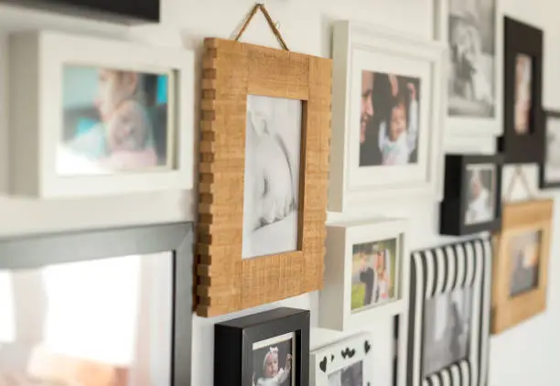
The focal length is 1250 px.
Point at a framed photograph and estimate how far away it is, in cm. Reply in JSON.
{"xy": [260, 176], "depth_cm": 130.7}
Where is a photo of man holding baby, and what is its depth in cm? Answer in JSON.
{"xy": [389, 119], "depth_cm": 153.0}
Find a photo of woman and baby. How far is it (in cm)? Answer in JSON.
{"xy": [113, 122], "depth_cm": 113.1}
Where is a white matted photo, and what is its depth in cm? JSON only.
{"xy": [385, 116], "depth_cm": 152.0}
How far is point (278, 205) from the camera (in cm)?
134.1
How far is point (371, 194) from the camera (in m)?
1.486
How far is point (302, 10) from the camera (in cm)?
139.3
